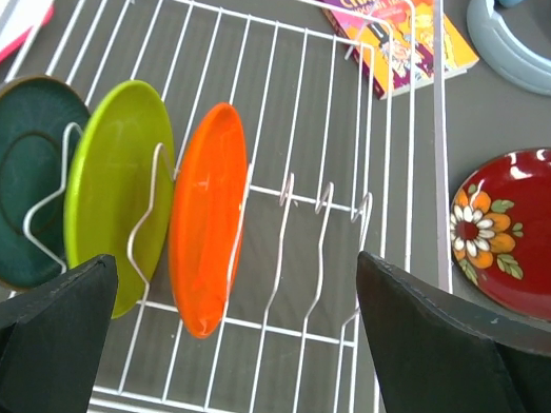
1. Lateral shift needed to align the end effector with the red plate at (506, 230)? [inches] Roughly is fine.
Right 10 inches
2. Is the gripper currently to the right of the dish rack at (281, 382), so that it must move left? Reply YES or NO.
NO
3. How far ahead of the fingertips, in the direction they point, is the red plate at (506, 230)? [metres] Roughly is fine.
0.15 metres
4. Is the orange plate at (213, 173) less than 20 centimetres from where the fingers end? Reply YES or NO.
YES
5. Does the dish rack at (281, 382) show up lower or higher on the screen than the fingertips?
Lower
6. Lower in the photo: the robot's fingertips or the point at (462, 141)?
The robot's fingertips
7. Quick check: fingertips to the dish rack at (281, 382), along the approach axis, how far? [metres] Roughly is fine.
0.02 metres
